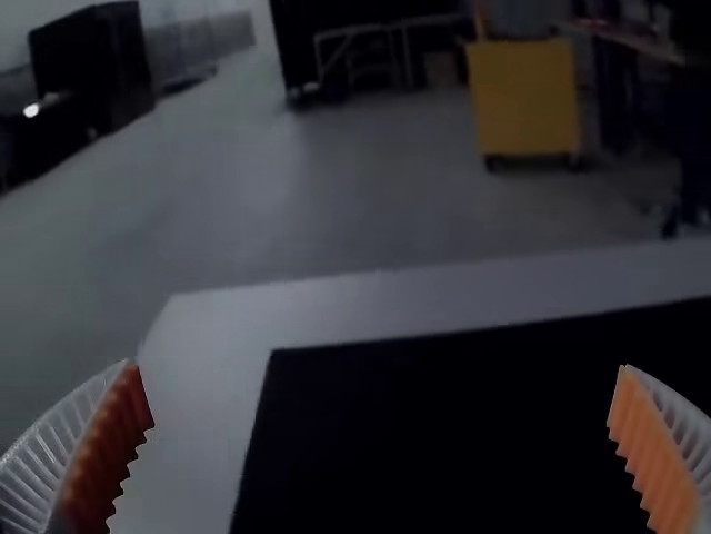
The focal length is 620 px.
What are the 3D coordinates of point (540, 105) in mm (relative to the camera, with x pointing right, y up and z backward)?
(1148, 1261, -4199)

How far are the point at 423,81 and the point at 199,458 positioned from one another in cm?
666.7

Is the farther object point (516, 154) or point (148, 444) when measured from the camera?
point (516, 154)

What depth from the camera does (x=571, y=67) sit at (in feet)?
13.211

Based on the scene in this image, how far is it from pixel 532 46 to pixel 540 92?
36.0cm

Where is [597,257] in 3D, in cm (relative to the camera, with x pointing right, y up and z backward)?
(39.2, 3.8, -106.6)

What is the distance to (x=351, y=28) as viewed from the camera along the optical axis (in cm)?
665.6

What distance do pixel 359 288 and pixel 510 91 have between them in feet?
11.585

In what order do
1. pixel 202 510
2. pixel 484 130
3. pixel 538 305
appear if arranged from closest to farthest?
pixel 202 510
pixel 538 305
pixel 484 130

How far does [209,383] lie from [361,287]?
0.338m

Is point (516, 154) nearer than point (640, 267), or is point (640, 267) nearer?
point (640, 267)

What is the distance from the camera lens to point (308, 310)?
3.349 ft

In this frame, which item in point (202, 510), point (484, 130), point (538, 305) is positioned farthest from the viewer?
point (484, 130)

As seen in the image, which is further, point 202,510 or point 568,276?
point 568,276

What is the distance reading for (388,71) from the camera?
684.8 centimetres

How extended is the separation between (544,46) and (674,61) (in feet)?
4.311

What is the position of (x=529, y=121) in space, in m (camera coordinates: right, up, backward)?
(1.073, 1.146, -4.274)

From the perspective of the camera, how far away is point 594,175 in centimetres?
436.6

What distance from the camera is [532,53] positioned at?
158.39 inches

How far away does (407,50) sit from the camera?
262.94 inches

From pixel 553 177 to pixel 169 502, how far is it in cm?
418.0

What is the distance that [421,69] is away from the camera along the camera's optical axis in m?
6.772

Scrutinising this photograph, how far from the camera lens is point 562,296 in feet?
3.136
